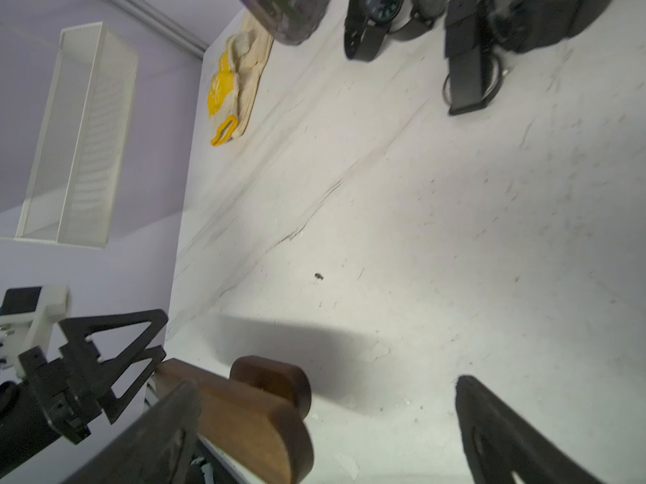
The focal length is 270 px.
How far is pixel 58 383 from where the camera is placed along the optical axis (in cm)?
22.2

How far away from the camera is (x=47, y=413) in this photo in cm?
21.1

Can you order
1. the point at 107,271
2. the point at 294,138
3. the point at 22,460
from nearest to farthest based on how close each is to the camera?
1. the point at 22,460
2. the point at 294,138
3. the point at 107,271

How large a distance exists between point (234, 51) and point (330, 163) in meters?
0.328

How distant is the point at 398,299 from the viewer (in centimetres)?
22.4

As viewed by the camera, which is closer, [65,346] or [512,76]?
[512,76]

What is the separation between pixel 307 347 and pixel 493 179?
220 millimetres

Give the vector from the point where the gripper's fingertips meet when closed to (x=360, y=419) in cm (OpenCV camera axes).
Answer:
(3.0, 9.2, 13.8)

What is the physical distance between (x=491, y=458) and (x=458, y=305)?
12.3 cm

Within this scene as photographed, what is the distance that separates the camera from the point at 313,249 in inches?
11.82

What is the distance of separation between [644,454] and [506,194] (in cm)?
13.6

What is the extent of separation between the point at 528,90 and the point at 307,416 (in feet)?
1.032

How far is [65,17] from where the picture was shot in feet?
1.648

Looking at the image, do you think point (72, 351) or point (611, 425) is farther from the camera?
point (72, 351)

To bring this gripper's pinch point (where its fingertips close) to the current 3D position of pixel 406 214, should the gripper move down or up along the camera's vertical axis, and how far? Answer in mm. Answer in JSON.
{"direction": "up", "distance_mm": 71}

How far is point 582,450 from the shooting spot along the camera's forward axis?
0.469 feet

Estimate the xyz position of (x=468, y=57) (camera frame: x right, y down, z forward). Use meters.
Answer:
(0.101, -0.120, 0.186)

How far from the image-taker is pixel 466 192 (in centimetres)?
19.8

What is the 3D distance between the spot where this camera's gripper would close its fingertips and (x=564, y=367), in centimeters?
14.5

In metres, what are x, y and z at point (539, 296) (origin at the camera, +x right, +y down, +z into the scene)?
(0.130, 0.030, 0.163)

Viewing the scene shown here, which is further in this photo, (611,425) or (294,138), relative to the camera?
(294,138)

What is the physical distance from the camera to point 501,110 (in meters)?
0.190

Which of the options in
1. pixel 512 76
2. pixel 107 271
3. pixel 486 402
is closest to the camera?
pixel 486 402

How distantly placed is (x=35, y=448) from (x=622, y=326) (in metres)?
0.410

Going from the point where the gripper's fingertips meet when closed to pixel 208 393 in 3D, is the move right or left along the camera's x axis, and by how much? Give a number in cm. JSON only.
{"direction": "left", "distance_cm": 9.6}

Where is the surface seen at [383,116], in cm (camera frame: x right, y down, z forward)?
(5.8, -11.2, 25.8)

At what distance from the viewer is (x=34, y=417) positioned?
22.1cm
